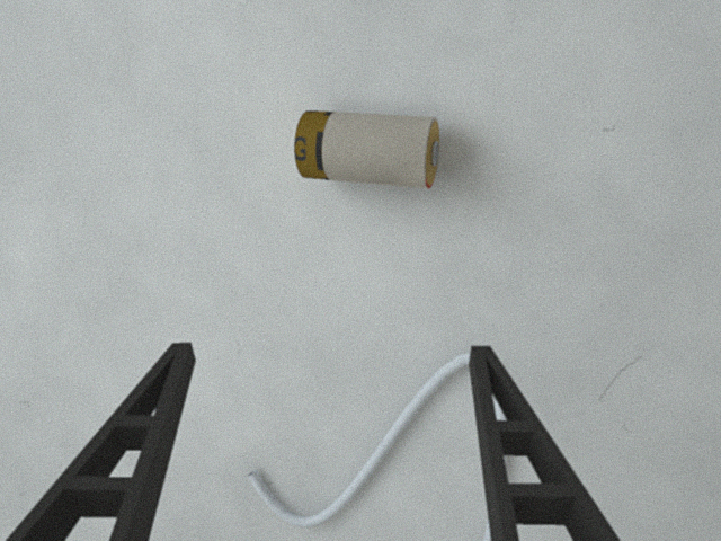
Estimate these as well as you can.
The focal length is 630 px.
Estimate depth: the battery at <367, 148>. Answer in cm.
roughly 22.6 cm

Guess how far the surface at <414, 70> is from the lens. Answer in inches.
roughly 9.5 in

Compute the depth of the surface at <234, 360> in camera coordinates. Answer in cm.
roughly 29.7 cm

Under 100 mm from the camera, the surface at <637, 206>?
no

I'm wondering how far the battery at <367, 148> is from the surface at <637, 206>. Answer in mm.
roughly 99 mm

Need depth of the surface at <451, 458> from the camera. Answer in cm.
roughly 27.5 cm

